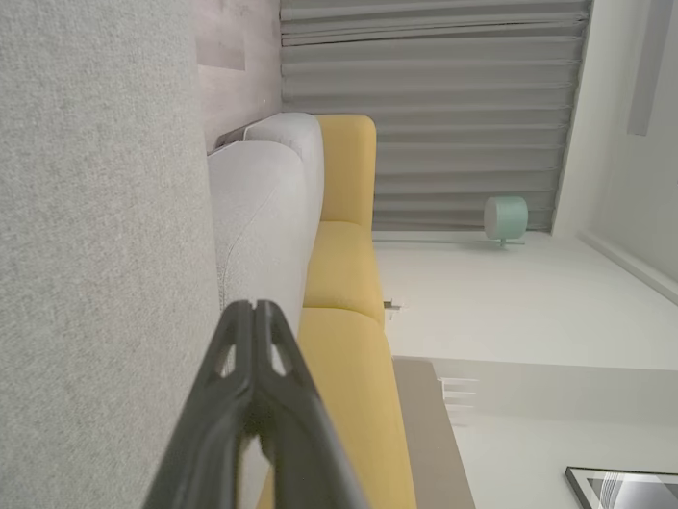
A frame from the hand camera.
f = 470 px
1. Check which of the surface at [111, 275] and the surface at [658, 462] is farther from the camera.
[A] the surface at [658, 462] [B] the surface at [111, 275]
A
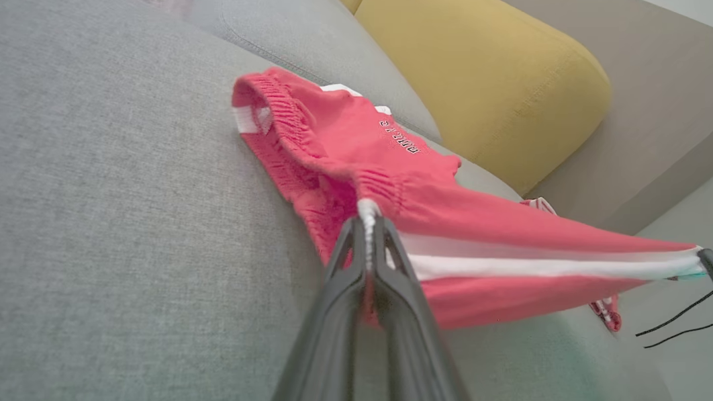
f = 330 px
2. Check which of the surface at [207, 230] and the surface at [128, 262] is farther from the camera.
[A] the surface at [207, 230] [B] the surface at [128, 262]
A
